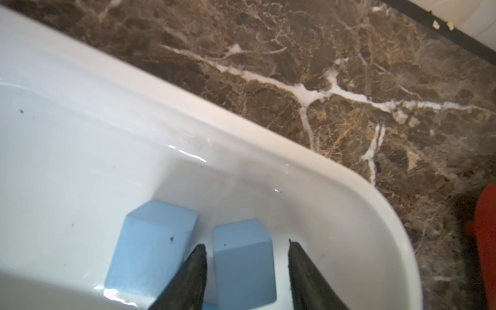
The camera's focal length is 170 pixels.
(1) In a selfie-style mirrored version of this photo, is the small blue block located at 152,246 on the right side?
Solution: yes
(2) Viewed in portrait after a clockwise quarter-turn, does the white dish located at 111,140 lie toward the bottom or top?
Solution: top
